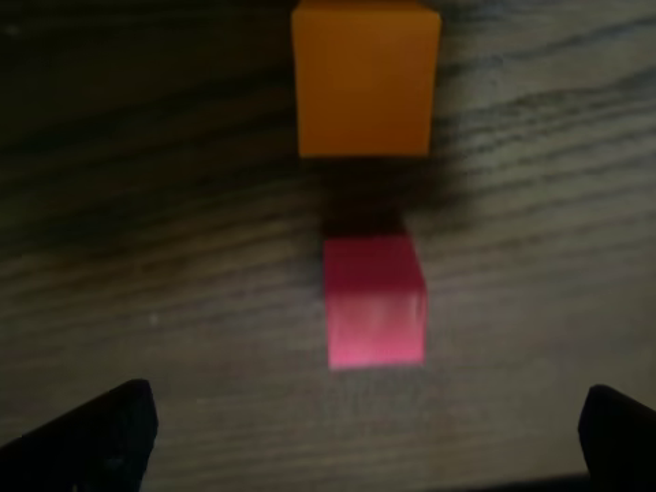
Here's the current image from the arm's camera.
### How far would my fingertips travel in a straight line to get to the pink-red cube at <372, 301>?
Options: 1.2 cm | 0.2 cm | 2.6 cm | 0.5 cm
2.6 cm

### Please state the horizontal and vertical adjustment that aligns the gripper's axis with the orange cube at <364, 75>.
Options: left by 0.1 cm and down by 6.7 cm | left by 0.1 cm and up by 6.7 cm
left by 0.1 cm and up by 6.7 cm

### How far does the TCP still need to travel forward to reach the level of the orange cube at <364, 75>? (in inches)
0.6 in

